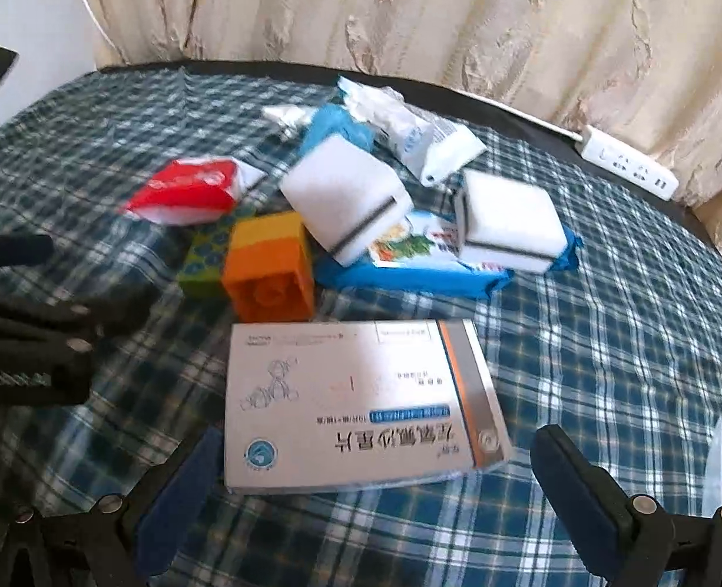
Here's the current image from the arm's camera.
Checking point (350, 382) against point (174, 234), the farther from the camera turns out to be point (174, 234).
Point (269, 581) sits 8.9cm from the camera.
Of point (651, 343) and point (641, 264), the more remote from the camera is point (641, 264).
In camera coordinates, point (411, 109) has a depth of 26.8cm.
The estimated depth of point (272, 177) from the camera is 23.6cm.
The straight-line distance between point (350, 382) and point (272, 177) is 16.8cm.
